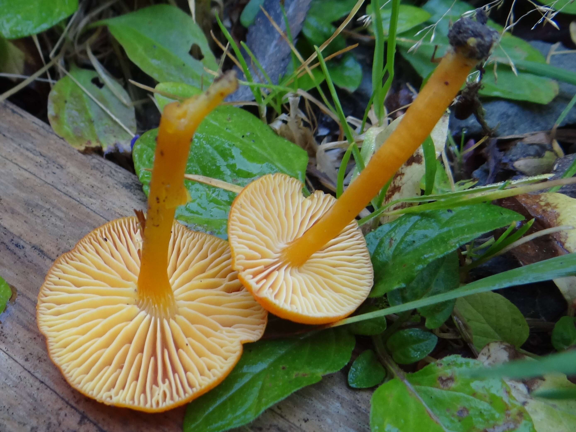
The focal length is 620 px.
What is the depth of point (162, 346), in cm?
9.5
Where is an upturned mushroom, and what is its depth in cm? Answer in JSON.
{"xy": [150, 293], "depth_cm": 9.5}
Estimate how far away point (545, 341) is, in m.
0.11
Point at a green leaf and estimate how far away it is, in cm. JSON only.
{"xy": [221, 159], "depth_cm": 12.2}
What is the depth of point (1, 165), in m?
0.12
